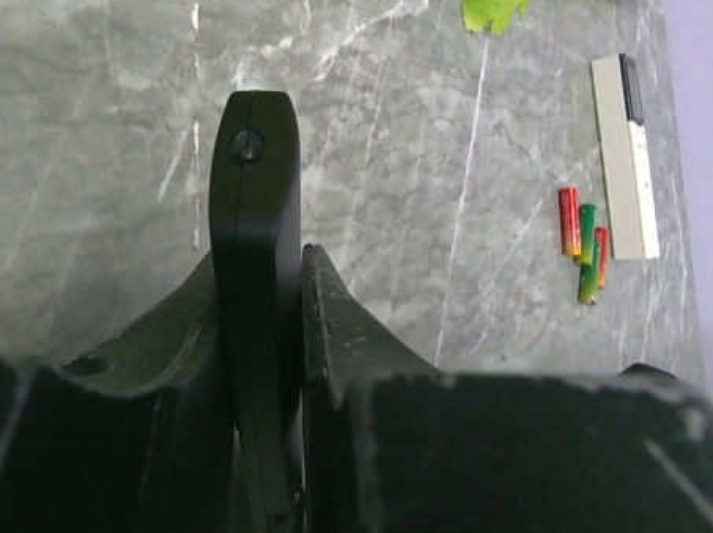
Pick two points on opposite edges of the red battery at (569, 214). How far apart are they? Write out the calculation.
True span: about 4.3 cm
Endpoints: (568, 187), (572, 255)
Apparent span = sqrt((572 - 568)^2 + (255 - 187)^2) = 68 px
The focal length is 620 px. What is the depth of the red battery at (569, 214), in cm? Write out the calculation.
Depth = focal length * true span / apparent span = 620 * 4.3 / 68 = 39.2 cm
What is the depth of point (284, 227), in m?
0.091
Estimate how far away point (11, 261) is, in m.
0.154
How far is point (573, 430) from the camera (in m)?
0.032
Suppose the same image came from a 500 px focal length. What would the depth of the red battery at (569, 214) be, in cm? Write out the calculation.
Depth = focal length * true span / apparent span = 500 * 4.3 / 68 = 31.6 cm
